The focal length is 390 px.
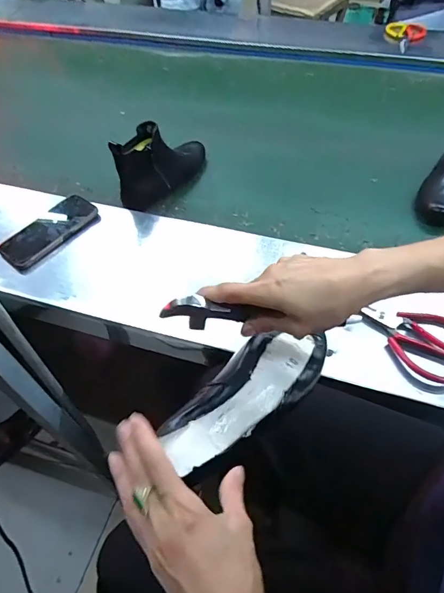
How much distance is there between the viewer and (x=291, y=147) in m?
0.92

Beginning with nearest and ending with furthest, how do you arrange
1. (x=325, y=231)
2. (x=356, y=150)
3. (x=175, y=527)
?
(x=175, y=527) → (x=325, y=231) → (x=356, y=150)

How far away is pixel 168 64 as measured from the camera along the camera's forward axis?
1.14 meters

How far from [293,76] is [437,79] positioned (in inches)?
14.63

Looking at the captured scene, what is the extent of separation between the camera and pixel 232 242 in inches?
26.03

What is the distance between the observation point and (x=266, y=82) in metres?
1.07

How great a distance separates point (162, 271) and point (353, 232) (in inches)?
13.71

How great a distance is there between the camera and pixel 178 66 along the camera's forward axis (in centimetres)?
114.6

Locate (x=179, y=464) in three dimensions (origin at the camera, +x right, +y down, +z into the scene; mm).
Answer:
(-37, 144, 337)

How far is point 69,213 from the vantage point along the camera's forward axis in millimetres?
685

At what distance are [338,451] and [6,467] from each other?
1.09 m

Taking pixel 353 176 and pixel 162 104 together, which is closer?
pixel 353 176

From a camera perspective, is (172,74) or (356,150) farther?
(172,74)

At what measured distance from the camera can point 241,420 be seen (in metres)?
0.36

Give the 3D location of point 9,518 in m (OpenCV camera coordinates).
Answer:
(-0.585, 0.612, 1.079)

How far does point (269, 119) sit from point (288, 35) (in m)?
0.36

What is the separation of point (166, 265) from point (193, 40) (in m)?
0.91

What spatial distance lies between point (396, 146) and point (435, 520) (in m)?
0.80

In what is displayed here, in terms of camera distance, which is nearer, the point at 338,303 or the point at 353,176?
the point at 338,303

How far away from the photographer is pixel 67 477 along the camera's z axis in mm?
1191

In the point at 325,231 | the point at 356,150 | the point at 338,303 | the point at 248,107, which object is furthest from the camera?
the point at 248,107

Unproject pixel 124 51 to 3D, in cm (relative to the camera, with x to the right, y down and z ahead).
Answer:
(-29.9, -74.9, 120.4)

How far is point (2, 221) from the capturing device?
71.1cm
